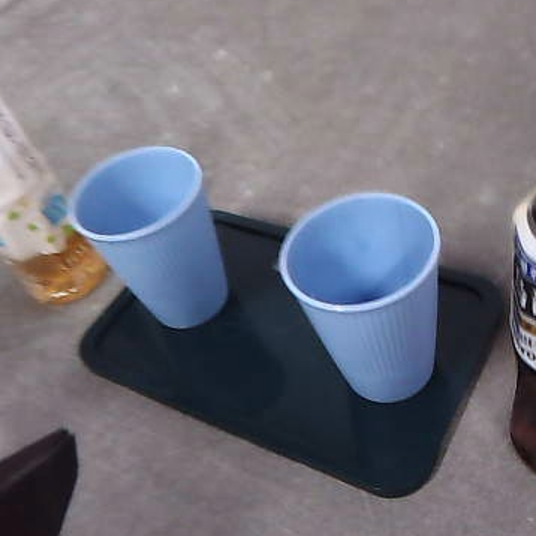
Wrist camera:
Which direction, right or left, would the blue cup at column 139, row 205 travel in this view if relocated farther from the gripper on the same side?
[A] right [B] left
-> [B] left
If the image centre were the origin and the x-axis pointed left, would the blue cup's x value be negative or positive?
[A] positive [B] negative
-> [A] positive
